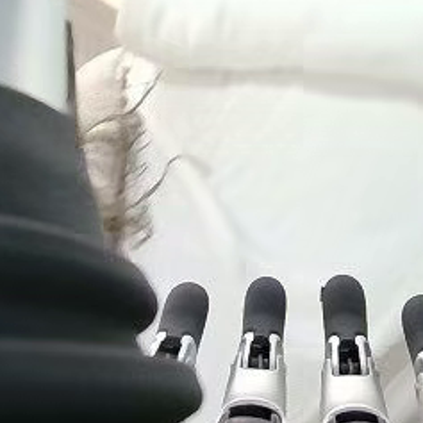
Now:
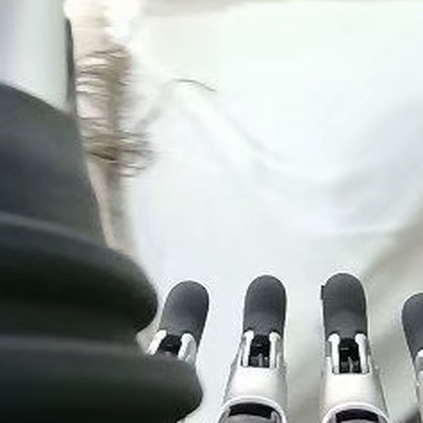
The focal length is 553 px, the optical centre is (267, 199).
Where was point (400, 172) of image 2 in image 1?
[381, 289]
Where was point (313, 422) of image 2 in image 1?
out of view
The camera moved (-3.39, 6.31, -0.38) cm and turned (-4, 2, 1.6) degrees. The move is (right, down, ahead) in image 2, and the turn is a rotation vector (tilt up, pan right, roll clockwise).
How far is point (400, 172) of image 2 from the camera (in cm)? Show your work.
Same point in image 1: (381, 289)
Lens distortion: small
With the camera's turn undone = (381, 289) rotated by (4, -2, -1.6) degrees = (362, 246)
Parallax in y = 246 − 172 = 74 px
Pixels from centre = 246 − 199 = 47 px
Depth = (focal length × move down − pixels from centre × move ahead) ÷ parallax = (553 × 6.31 − 47 × (-0.38)) ÷ 74 = (3489.43 − (-17.86)) ÷ 74 = 3507.29 ÷ 74 = 47.4 cm
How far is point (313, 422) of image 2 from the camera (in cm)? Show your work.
Same point in image 1: out of view, so can't triangulate
Depth by eye ≈ 55.1 cm
